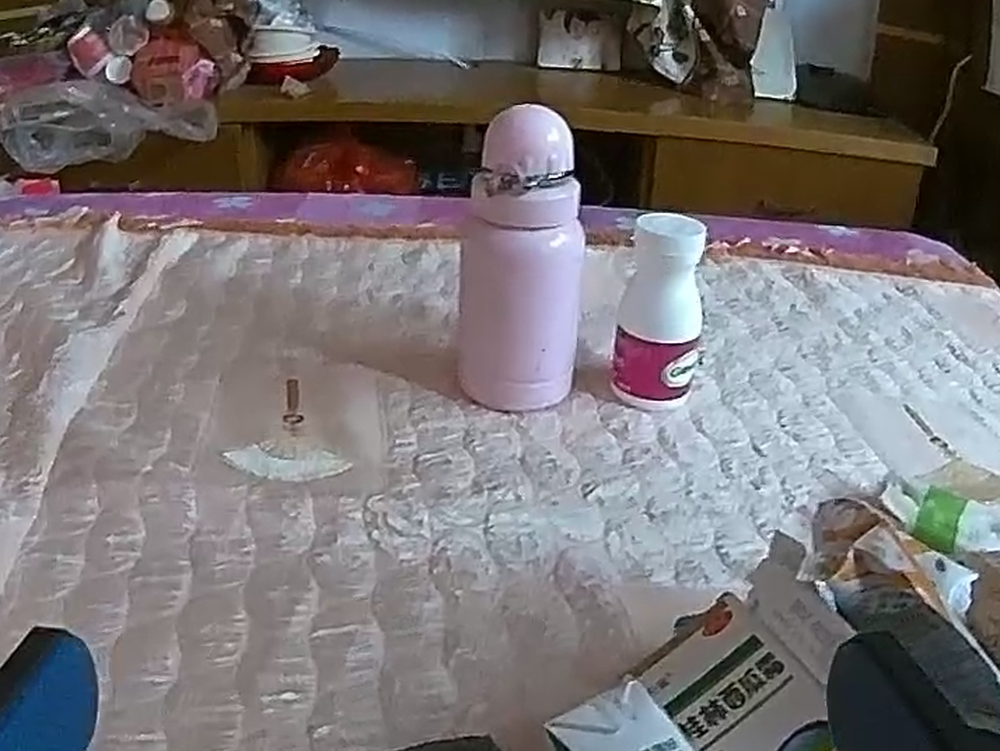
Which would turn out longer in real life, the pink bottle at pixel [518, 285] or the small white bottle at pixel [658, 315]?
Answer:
The pink bottle.
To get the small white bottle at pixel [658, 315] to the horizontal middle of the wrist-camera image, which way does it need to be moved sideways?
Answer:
Left.
